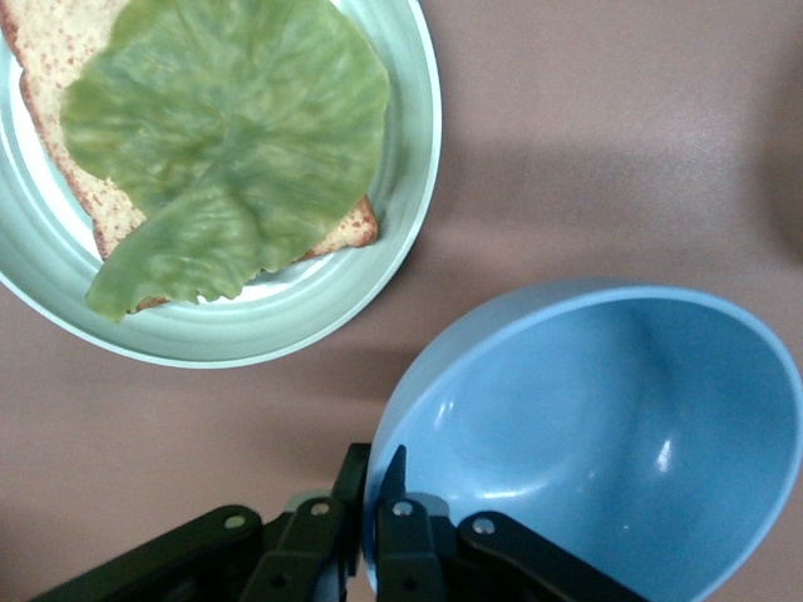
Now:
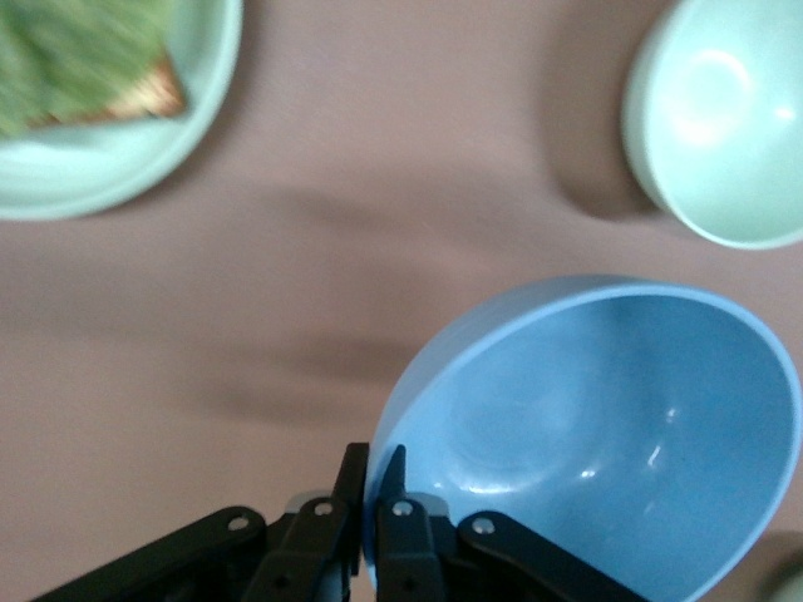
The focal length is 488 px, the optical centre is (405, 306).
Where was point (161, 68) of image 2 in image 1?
[361, 201]
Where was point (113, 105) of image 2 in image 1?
[317, 247]
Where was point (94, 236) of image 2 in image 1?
[290, 365]
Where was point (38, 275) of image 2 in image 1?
[239, 408]
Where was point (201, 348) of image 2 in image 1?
hidden
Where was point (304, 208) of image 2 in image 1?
hidden
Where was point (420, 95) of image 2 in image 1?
[625, 174]
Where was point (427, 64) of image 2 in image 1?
[631, 139]
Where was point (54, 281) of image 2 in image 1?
[254, 412]
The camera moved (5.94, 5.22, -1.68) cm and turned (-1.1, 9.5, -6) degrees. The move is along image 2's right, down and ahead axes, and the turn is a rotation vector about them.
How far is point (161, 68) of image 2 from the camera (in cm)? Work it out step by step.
Match in image 1: (361, 201)
Lens distortion: small
Corrected for the turn = (361, 201) rotated by (1.1, -9.5, 6) degrees = (289, 180)
Parallax in x = 289 - 161 = 128 px
Pixels from centre = 289 - 405 = -116 px
Depth = (focal length × move right - pixels from centre × move ahead) / parallax = (488 × 5.94 - (-116) × (-1.68)) / 128 = (2898.72 - 194.88) / 128 = 2703.84 / 128 = 21.1 cm
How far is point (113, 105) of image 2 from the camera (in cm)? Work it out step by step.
Match in image 1: (317, 247)
Lens distortion: small
Corrected for the turn = (317, 247) rotated by (1.1, -9.5, 6) degrees = (237, 221)
Parallax in x = 237 - 113 = 124 px
Pixels from centre = 237 - 405 = -168 px
Depth = (focal length × move right - pixels from centre × move ahead) / parallax = (488 × 5.94 - (-168) × (-1.68)) / 124 = (2898.72 - 282.24) / 124 = 2616.48 / 124 = 21.1 cm
